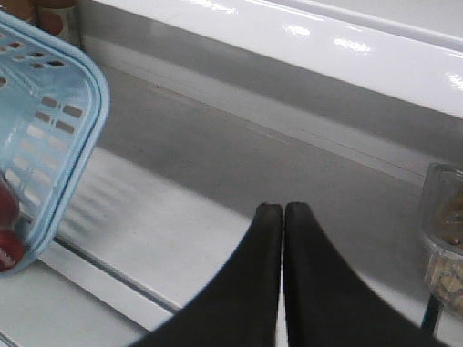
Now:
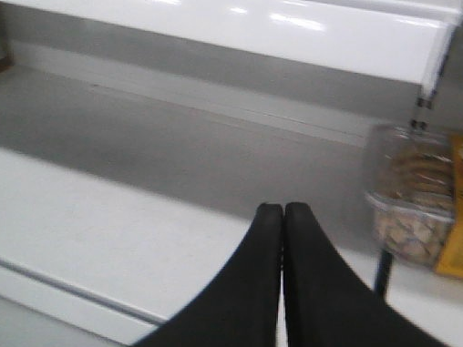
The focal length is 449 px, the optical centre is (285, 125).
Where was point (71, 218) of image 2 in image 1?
[124, 213]
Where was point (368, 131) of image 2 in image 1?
[427, 170]
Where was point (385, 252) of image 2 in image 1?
[433, 299]
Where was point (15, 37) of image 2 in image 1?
[87, 32]
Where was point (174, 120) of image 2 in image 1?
[229, 131]
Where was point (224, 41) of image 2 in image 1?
[315, 68]
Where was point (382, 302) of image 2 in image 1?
on the gripper
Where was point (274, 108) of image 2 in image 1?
[330, 132]
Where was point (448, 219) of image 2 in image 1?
out of view
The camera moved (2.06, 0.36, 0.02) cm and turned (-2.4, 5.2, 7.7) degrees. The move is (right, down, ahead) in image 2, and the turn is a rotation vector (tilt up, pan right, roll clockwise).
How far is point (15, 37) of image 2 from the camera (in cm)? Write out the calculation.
Same point in image 1: (87, 32)
Lens distortion: small
Corrected for the turn = (87, 32) rotated by (2.4, -5.2, -7.7) degrees = (21, 39)
Shift in x = 21 - 15 = 6 px, too small to triangulate
Estimated depth ≈ 80.7 cm
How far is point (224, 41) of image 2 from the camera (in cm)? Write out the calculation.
Same point in image 1: (315, 68)
Lens distortion: small
Corrected for the turn = (315, 68) rotated by (2.4, -5.2, -7.7) degrees = (265, 48)
Shift in x = 265 - 224 = 41 px
Pixels from centre = 265 - 285 = -20 px
Depth = (focal length * move right - pixels from centre * move ahead) / shift = (449 * 2.06 - (-20) * 0.02) / 41 = (924.94 - (-0.4)) / 41 = 925.34 / 41 = 22.6 cm
